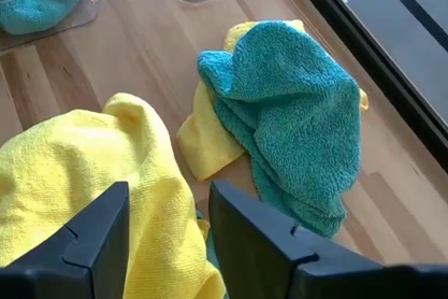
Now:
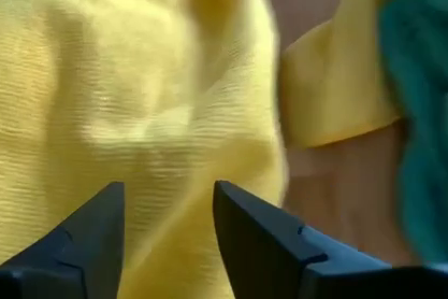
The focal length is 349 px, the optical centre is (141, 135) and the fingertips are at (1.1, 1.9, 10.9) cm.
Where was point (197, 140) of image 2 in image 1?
[145, 184]
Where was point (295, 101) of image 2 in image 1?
[189, 158]
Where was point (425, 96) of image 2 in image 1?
[247, 137]
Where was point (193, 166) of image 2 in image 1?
[146, 196]
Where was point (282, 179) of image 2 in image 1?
[191, 198]
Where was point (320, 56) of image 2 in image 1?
[193, 131]
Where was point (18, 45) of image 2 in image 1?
[45, 167]
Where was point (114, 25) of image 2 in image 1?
[89, 145]
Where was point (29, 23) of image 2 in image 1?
[47, 155]
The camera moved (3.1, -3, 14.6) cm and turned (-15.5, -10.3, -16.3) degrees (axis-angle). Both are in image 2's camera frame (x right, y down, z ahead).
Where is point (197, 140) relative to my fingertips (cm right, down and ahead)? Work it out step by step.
In image 1: (145, 184)
Lens distortion: small
Without the rotation = (145, 184) rotated by (15.5, 10.3, 16.3) degrees = (207, 98)
Shift in y = 98 - 140 = -42 px
Pixels from centre = 98 - 135 = -37 px
Depth = (focal length * move down - pixels from centre * move ahead) / shift = (349 * (-3) - (-37) * 14.6) / (-42) = (-1047 - (-540.2)) / (-42) = -506.8 / (-42) = 12.1 cm
Right of the camera = (x - centre x) * depth / focal length = (197 - 141) * 12.1 / 349 = 1.9 cm
Down from the camera = (y - centre y) * depth / focal length = (140 - 135) * 12.1 / 349 = 0.2 cm
Offset = (right, down, depth) - fingertips = (1.9, 0.2, 12.1) - (1.1, 1.9, 10.9) = (0.8, -1.7, 1.2) cm
Between the fingers? no
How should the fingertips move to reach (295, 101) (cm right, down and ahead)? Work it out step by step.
In image 1: (189, 158)
Lens distortion: small
Without the rotation = (189, 158) rotated by (15.5, 10.3, 16.3) degrees = (261, 85)
Shift in x = 261 - 295 = -34 px
Pixels from centre = 261 - 141 = 120 px
Depth = (focal length * move right - pixels from centre * move ahead) / shift = (349 * 3.1 - 120 * 14.6) / (-34) = (1081.9 - 1752) / (-34) = -670.1 / (-34) = 19.7 cm
Right of the camera = (x - centre x) * depth / focal length = (295 - 141) * 19.7 / 349 = 8.7 cm
Down from the camera = (y - centre y) * depth / focal length = (101 - 135) * 19.7 / 349 = -1.9 cm
Offset = (right, down, depth) - fingertips = (8.7, -1.9, 19.7) - (1.1, 1.9, 10.9) = (7.6, -3.8, 8.8) cm
Between the fingers? no
